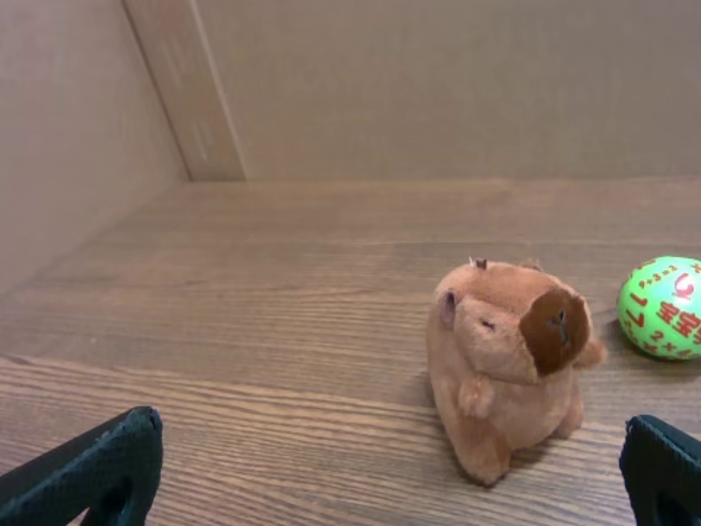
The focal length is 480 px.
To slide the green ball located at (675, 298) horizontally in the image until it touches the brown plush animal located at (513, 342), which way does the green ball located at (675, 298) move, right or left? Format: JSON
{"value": "left"}

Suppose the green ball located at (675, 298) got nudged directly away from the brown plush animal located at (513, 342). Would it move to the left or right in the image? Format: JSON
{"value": "right"}

